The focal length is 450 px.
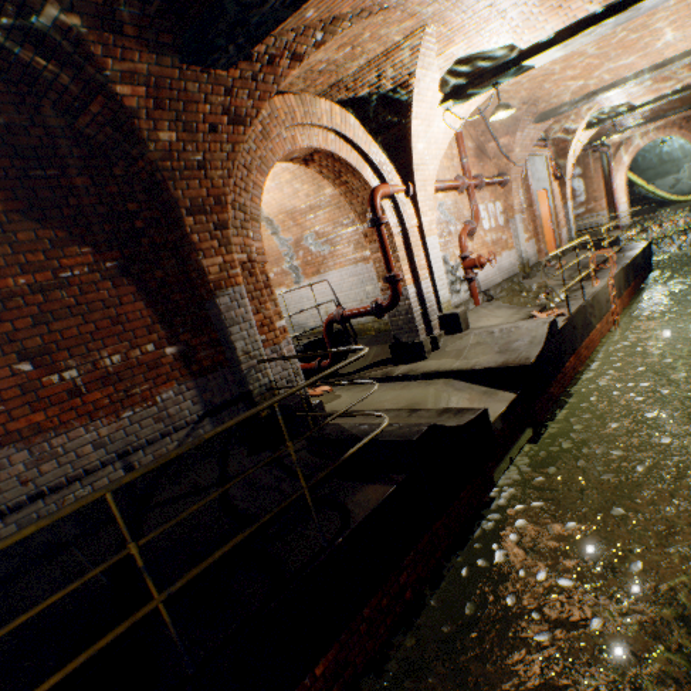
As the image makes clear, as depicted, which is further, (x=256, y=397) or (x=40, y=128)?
(x=256, y=397)

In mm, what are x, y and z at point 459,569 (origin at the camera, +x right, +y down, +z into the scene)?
(1346, 2651, 5052)

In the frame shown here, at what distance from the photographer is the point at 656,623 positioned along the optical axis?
22.8 ft

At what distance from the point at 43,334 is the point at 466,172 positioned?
9423mm

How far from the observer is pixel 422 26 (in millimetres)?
6193

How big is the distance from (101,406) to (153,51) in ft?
10.8

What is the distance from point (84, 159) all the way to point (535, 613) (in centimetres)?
611

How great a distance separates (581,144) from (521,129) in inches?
254

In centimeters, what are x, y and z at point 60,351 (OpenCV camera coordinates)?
(-267, 8, 453)

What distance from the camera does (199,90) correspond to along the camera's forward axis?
4.92 m

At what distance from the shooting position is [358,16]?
544cm

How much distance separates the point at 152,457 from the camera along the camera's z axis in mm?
4986

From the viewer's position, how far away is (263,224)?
11.4 m

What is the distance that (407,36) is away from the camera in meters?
6.34

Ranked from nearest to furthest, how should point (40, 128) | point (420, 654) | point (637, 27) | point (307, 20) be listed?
point (420, 654), point (40, 128), point (307, 20), point (637, 27)

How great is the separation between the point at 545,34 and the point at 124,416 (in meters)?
7.57

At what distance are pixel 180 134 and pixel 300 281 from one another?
675 centimetres

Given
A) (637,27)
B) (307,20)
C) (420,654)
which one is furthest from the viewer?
(637,27)

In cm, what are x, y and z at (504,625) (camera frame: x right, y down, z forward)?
(217, 381, 573)

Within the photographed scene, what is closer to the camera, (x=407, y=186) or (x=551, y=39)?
(x=551, y=39)

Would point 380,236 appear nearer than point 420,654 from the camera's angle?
No

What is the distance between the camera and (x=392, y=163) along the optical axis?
28.3ft

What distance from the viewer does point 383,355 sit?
10060 millimetres
